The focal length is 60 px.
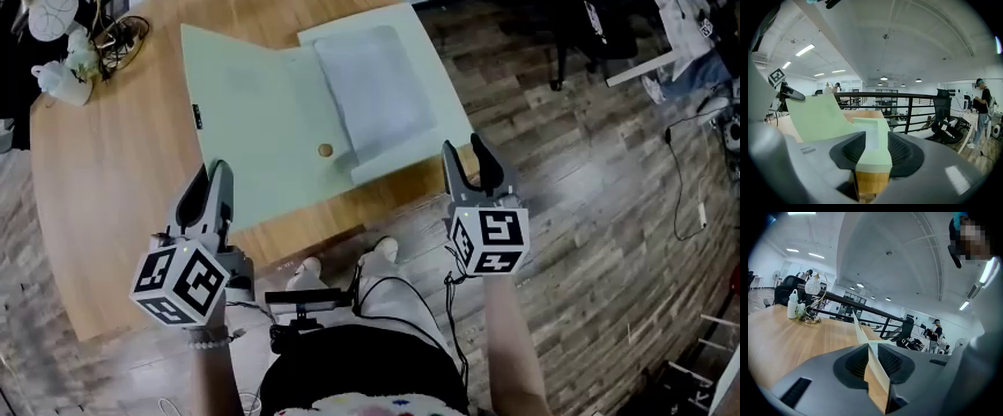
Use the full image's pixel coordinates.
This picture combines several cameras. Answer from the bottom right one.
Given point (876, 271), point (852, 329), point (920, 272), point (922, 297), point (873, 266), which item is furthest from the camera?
point (922, 297)

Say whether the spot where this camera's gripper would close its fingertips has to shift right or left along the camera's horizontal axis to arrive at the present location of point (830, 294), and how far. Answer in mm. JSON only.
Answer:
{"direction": "left", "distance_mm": 529}

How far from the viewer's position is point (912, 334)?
1600 millimetres

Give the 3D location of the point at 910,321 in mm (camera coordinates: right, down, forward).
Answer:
(1003, 188, 1525)

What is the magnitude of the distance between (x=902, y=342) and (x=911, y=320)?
658 mm

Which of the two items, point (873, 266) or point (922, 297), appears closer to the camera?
point (873, 266)

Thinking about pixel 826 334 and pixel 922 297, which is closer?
pixel 826 334

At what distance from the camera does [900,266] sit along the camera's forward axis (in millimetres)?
2511

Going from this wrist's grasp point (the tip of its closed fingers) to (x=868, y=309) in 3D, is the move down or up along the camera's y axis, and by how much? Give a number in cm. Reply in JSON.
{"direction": "up", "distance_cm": 12.9}

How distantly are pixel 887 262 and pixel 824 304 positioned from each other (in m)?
3.839

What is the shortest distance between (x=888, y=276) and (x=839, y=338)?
459.3 cm

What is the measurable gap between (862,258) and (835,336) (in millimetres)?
4036

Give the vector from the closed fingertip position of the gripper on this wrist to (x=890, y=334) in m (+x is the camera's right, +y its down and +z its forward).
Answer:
(1.089, 1.331, 3.888)

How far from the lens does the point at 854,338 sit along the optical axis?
0.463 m

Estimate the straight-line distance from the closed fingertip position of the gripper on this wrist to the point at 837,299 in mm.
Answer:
751

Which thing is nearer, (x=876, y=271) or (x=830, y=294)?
(x=830, y=294)

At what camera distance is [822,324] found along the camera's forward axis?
42.3 cm

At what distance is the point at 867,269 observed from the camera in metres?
3.594

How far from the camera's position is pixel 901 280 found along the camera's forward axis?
11.799 ft

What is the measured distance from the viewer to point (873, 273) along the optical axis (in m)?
3.966

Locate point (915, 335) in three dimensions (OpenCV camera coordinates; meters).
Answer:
(1.211, 0.632, 1.513)

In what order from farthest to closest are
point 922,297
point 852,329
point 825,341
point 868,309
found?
1. point 922,297
2. point 868,309
3. point 852,329
4. point 825,341

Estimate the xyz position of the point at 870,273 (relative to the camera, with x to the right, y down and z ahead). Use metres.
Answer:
(-0.308, -3.084, 4.059)

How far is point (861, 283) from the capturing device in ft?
12.497

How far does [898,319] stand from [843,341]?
1.384m

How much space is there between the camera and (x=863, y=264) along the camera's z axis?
3213 mm

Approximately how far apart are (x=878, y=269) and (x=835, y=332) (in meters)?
4.305
